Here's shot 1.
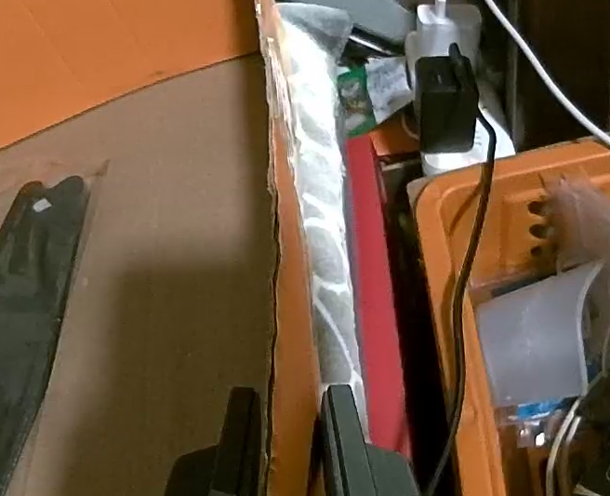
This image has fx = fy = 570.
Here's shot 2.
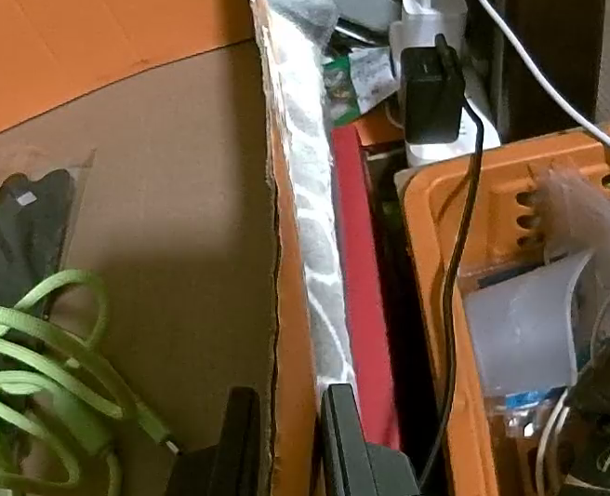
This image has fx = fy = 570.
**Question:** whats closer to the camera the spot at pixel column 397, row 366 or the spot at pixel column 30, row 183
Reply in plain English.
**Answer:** The spot at pixel column 30, row 183 is in front.

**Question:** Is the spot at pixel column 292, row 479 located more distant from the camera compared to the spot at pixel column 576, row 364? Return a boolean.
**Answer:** False

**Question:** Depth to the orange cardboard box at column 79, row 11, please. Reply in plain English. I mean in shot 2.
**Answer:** Its depth is about 25.8 centimeters.

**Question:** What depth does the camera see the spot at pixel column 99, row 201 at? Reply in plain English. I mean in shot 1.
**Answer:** Somewhere near 26.8 centimeters.

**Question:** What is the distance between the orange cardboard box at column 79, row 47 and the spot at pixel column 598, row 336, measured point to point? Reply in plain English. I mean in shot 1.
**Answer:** Around 30.8 centimeters.

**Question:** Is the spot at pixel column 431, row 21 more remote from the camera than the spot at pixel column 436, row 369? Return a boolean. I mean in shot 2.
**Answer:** True

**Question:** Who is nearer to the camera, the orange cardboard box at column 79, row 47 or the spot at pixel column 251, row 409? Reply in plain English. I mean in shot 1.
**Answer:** The spot at pixel column 251, row 409 is closer.

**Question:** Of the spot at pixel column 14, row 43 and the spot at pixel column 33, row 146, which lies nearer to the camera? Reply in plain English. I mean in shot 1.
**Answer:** the spot at pixel column 14, row 43

